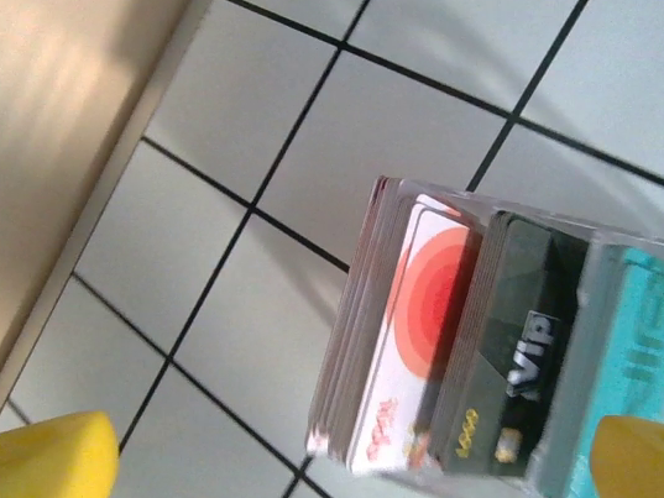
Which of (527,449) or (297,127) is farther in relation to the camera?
(297,127)

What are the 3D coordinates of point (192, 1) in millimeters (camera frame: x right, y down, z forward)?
(-88, -156, 313)

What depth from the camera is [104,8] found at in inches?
11.59

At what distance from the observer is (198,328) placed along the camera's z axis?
0.28 m

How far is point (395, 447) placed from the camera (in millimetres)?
156

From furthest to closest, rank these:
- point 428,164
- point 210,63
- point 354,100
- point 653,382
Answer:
point 210,63 → point 354,100 → point 428,164 → point 653,382

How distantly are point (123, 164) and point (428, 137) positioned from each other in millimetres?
198

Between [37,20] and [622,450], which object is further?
[37,20]

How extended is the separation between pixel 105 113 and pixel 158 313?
140 millimetres

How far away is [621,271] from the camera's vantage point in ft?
0.49

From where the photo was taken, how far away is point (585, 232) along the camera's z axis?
16.2 centimetres

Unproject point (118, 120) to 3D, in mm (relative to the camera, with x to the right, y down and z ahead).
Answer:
(-143, -86, 333)

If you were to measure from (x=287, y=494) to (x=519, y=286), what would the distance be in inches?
6.40

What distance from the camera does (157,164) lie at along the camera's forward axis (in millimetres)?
303

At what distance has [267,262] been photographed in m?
0.26

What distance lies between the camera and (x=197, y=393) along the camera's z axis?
0.27 m

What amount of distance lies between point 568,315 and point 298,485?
155mm

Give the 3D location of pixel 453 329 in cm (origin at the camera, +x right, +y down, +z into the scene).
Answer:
(4.1, 2.7, 16.5)

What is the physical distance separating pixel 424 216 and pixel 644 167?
0.372 ft

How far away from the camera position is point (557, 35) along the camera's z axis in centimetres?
21.9

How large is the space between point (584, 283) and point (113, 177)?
28.2 cm

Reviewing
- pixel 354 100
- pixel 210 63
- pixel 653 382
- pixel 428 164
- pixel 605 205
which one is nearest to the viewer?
pixel 653 382
